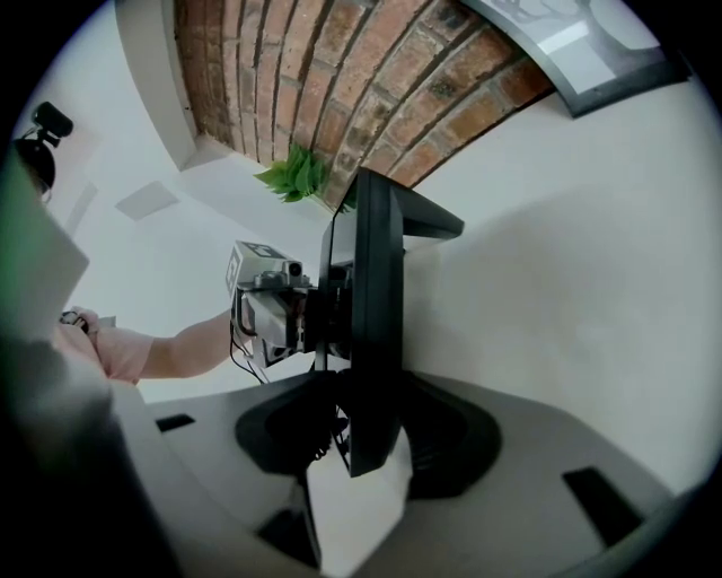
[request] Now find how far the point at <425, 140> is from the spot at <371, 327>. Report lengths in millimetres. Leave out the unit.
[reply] 321
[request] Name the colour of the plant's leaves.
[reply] Green
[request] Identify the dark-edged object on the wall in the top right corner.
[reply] It is a framed picture.
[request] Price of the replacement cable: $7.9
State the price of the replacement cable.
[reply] The replacement cable costs $7.9.
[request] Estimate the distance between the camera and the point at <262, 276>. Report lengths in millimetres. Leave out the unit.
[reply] 178
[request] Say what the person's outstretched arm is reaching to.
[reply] The arm reaches to a boxy grey and white device with black parts and wires.
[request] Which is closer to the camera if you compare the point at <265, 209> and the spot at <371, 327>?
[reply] spot at <371, 327>
